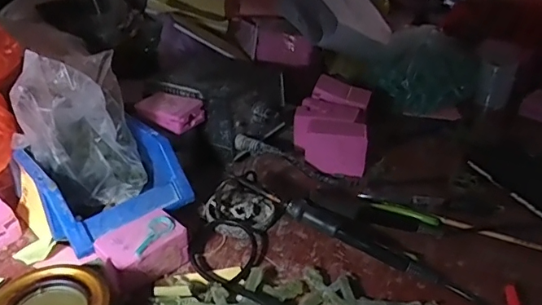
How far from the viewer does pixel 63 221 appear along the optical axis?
40.3cm

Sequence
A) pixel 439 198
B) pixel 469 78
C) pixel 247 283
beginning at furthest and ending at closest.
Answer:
pixel 469 78 → pixel 439 198 → pixel 247 283

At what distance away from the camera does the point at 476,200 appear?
1.674 ft

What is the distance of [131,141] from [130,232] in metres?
0.110

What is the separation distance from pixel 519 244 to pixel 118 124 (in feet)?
1.347

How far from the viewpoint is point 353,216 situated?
481mm

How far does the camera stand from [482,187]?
52.9 cm

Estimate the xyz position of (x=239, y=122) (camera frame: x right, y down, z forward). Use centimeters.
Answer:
(-3.6, -3.4, 55.3)

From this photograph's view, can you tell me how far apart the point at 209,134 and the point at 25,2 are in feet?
1.281

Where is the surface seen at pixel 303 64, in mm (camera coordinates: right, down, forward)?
(50, -132, 728)

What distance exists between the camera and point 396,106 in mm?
689

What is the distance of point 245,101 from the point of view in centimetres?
56.1

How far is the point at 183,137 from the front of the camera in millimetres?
539

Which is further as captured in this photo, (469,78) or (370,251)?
(469,78)

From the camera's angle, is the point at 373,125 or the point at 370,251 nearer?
the point at 370,251

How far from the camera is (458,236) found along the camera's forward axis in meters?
0.473

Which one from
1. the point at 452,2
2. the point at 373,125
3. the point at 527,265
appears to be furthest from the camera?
the point at 452,2

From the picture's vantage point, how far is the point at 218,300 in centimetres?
37.3

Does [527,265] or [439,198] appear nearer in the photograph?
[527,265]

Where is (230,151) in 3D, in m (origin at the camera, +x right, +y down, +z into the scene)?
(-0.046, -0.001, 0.555)

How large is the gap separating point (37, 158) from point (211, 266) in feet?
0.613

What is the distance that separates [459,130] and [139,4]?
1.837ft

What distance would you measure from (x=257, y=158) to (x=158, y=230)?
194mm
